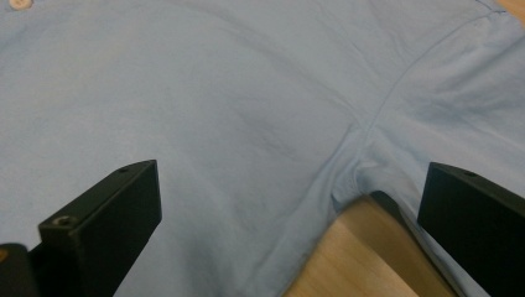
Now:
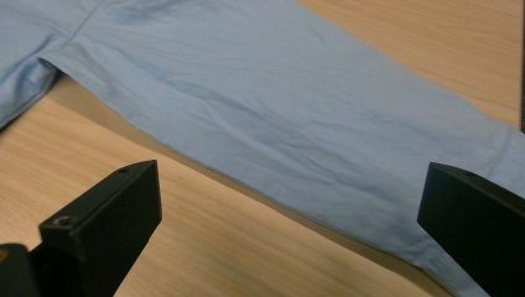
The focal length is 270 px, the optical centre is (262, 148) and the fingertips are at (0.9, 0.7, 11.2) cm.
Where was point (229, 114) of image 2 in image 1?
out of view
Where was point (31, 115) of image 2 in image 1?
[325, 247]
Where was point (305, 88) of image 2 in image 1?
out of view
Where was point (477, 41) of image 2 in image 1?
out of view
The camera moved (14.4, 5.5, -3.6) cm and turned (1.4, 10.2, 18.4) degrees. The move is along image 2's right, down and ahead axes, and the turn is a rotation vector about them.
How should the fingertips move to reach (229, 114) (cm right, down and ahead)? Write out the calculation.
Match in image 1: out of view, so can't triangulate
Depth ≈ 15.5 cm
Right of the camera = (x - centre x) · depth / focal length = (229 - 262) · 15.5 / 270 = -1.9 cm
Down from the camera = (y - centre y) · depth / focal length = (114 - 148) · 15.5 / 270 = -2.0 cm
Offset = (right, down, depth) - fingertips = (-1.9, -2.0, 15.5) - (0.9, 0.7, 11.2) = (-2.8, -2.7, 4.3) cm
Between the fingers? no
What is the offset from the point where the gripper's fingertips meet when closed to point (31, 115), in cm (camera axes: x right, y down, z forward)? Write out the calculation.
Match in image 1: (325, 247)
Lens distortion: small
Without the rotation = (325, 247) rotated by (-1.4, -10.2, -18.4) degrees = (305, 234)
Parallax in x = 305 - 31 = 274 px
Pixels from centre = 305 - 262 = 43 px
Depth = (focal length · move right - pixels from centre · move ahead) / parallax = (270 · 14.4 - 43 · (-3.6)) / 274 = (3888 - (-154.8)) / 274 = 4042.8 / 274 = 14.8 cm
Right of the camera = (x - centre x) · depth / focal length = (31 - 262) · 14.8 / 270 = -12.7 cm
Down from the camera = (y - centre y) · depth / focal length = (115 - 148) · 14.8 / 270 = -1.8 cm
Offset = (right, down, depth) - fingertips = (-12.7, -1.8, 14.8) - (0.9, 0.7, 11.2) = (-13.6, -2.5, 3.6) cm
Between the fingers? no
